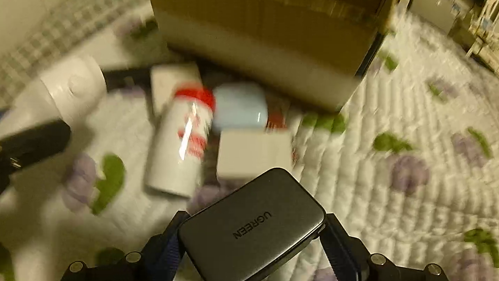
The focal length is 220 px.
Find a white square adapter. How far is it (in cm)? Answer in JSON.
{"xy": [254, 153], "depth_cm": 15.2}
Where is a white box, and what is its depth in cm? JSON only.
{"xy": [173, 81], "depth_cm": 17.8}
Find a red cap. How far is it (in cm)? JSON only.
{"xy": [195, 94], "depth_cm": 14.5}
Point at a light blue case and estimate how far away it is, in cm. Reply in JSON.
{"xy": [240, 108], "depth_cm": 17.2}
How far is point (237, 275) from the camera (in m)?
0.082
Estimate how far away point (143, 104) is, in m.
0.185
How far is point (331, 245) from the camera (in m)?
0.092
